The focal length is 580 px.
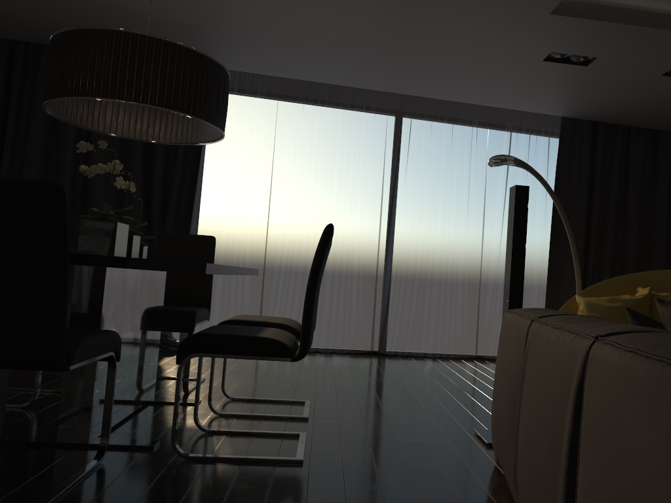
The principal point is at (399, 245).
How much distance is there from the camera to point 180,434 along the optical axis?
2.55 metres

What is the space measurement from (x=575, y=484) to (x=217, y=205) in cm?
483

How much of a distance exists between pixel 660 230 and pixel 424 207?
249 cm

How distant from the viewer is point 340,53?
14.9 ft

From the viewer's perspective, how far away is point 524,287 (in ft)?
20.0

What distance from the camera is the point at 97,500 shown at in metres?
1.79

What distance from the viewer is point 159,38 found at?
248 centimetres

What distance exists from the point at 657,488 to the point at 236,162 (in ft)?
17.2

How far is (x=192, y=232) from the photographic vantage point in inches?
211

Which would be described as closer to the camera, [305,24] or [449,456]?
[449,456]

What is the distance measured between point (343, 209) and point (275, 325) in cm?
289

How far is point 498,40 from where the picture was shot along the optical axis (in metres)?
4.10

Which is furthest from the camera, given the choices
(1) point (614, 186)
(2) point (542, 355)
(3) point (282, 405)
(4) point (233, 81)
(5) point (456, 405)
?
(1) point (614, 186)

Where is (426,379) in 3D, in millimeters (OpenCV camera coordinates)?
(212, 1045, 4500)

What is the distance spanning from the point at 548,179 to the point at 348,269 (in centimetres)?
240

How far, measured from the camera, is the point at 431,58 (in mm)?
4503

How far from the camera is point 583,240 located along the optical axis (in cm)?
581

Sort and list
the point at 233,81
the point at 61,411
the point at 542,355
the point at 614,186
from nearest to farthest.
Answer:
the point at 542,355 < the point at 61,411 < the point at 233,81 < the point at 614,186

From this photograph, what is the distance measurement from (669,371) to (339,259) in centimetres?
498

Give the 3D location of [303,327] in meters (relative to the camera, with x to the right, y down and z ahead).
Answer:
(-0.39, 0.33, 2.31)

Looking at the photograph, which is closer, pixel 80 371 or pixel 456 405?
pixel 80 371

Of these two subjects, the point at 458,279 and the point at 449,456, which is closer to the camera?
the point at 449,456

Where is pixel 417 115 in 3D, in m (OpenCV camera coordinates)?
(0.19, -1.34, 5.92)
